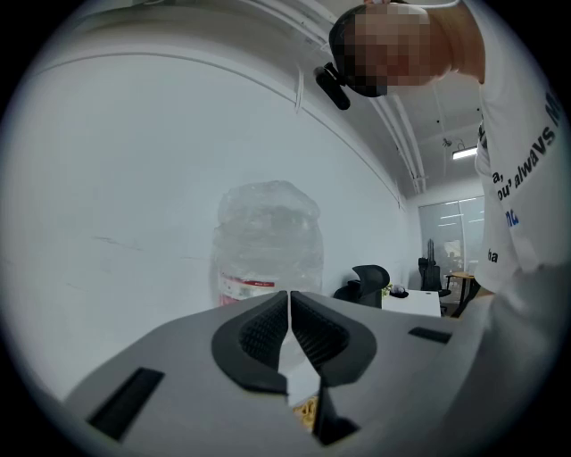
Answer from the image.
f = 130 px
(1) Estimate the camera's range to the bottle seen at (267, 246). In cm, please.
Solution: 22.8 centimetres
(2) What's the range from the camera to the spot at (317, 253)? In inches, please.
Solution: 10.3 inches
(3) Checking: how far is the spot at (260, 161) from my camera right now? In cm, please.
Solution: 52.1 centimetres
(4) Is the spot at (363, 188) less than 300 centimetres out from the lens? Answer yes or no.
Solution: yes
